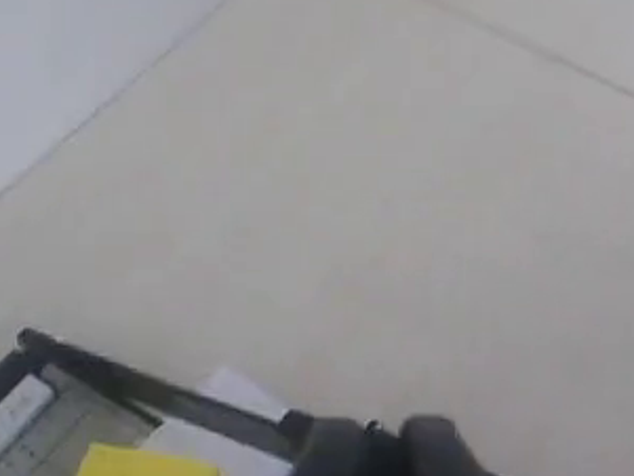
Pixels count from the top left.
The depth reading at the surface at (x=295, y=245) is 665 mm.
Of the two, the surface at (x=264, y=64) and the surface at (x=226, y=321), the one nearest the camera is the surface at (x=226, y=321).
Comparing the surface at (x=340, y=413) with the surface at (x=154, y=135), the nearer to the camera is the surface at (x=340, y=413).
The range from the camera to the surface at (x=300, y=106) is 740 mm.
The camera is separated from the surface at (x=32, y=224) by 693 mm.
